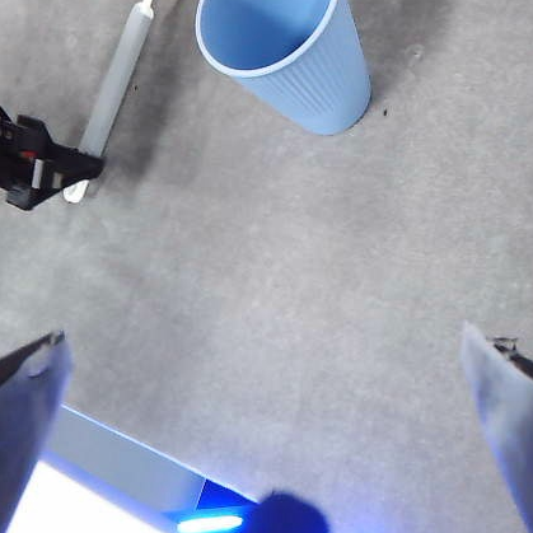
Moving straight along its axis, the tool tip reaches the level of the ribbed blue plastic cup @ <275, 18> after 26.6 cm.
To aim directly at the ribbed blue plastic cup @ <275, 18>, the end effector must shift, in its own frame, up.
